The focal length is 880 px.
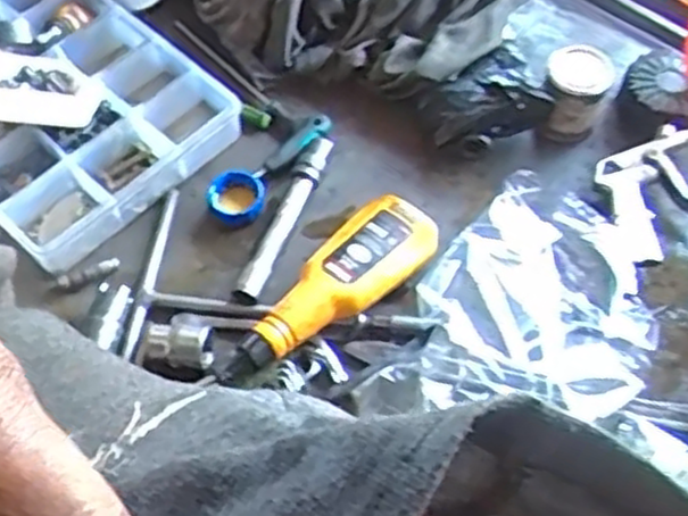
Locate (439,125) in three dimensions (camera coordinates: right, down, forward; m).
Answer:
(0.076, -0.105, 0.695)

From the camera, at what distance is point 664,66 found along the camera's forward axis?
0.730 metres

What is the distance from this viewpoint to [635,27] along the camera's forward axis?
786mm

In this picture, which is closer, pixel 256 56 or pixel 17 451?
pixel 17 451

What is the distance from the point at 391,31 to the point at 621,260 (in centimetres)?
25.9

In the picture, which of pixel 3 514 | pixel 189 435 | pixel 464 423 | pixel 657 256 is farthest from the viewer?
pixel 657 256

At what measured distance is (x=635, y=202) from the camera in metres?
0.675

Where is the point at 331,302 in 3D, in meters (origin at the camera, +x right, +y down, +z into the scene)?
(-0.008, 0.030, 0.593)

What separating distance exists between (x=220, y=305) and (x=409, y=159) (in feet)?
0.635

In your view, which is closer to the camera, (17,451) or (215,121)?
(17,451)

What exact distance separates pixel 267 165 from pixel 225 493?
1.632 feet

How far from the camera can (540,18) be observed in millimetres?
793

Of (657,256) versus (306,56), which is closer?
(657,256)

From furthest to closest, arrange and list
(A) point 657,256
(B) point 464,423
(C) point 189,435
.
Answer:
(A) point 657,256
(C) point 189,435
(B) point 464,423

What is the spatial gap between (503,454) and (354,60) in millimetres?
543

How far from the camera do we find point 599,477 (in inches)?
9.05

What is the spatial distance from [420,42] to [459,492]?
1.717 feet

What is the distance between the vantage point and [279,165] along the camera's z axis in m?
0.690

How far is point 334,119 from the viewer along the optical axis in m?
0.722

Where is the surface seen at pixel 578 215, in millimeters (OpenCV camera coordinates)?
(176, -32, 657)

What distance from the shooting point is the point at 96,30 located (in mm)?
762

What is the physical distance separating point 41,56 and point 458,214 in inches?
13.90

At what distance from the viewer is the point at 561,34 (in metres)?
0.793
